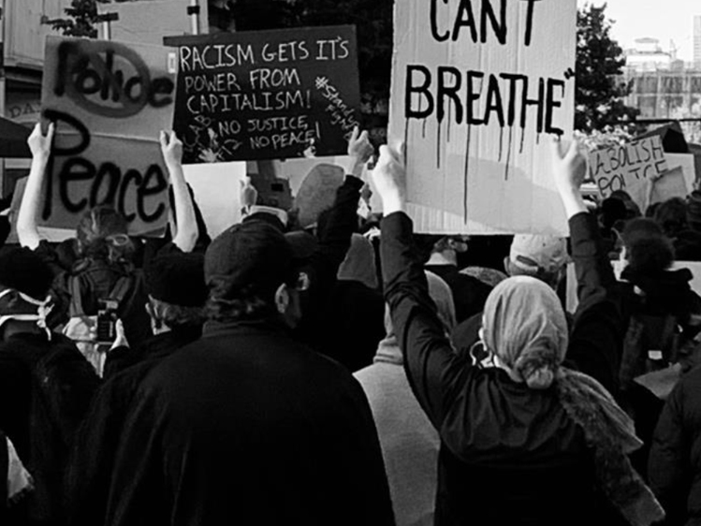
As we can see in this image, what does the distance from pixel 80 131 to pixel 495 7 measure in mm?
3410

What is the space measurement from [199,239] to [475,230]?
3.97m

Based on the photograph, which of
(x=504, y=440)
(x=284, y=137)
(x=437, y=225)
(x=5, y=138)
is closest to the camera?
(x=504, y=440)

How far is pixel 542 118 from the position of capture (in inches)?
237

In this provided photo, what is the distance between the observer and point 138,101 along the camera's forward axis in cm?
917

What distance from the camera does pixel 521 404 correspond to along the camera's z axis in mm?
4712

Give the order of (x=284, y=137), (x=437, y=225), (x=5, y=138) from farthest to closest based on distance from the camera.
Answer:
(x=5, y=138)
(x=284, y=137)
(x=437, y=225)

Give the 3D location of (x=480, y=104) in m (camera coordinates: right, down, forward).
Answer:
(0.44, -0.53, 6.04)

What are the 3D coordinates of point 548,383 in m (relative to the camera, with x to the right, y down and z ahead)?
(0.52, 0.32, 4.71)

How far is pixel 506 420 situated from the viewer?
4699 mm

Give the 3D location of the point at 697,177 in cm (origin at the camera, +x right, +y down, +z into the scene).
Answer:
(394, -97, 2029)

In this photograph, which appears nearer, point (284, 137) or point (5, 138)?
point (284, 137)

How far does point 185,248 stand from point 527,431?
126 inches

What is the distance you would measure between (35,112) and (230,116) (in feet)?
66.2

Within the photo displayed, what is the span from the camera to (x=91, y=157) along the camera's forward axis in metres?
8.90

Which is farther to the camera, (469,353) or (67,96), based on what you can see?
(67,96)

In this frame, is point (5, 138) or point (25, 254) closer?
point (25, 254)

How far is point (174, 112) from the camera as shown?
1001 cm

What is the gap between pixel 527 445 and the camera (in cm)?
467

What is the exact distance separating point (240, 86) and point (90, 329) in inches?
162

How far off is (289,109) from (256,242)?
6.20m

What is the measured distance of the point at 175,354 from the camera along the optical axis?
428 cm

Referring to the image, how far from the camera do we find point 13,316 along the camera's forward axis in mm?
6156
